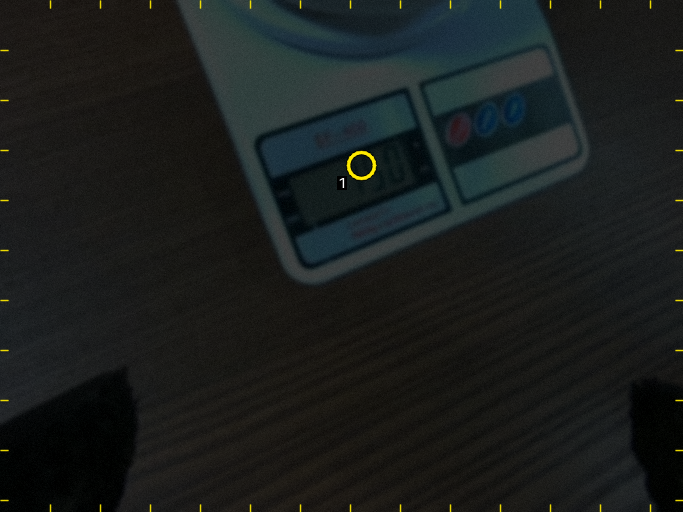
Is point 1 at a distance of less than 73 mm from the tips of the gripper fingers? nope
